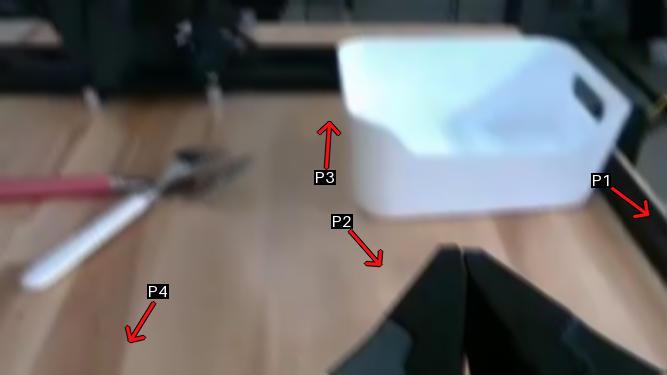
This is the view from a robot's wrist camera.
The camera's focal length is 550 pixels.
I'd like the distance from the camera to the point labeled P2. 35.0 cm.
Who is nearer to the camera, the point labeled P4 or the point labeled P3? The point labeled P4.
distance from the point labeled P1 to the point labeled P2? 19.4 cm.
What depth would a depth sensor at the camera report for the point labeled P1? 35.8 cm.
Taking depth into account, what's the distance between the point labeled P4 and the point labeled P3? 25.1 cm.
